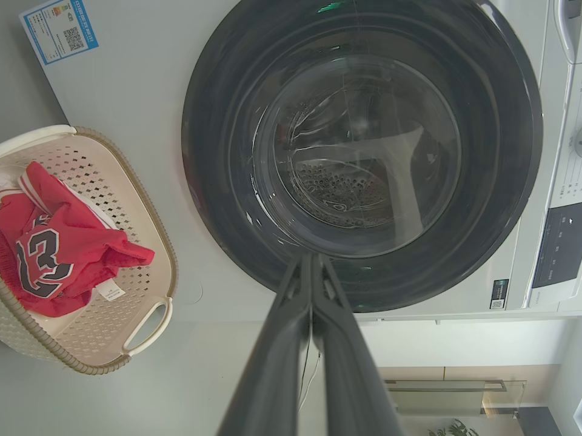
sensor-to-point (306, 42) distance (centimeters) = 36.1
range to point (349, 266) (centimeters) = 46.6
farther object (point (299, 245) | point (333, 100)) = point (299, 245)
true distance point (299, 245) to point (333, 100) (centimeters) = 22.7
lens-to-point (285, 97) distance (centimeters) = 41.9
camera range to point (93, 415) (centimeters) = 47.4
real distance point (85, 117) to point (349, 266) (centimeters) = 44.4
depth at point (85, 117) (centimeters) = 44.2
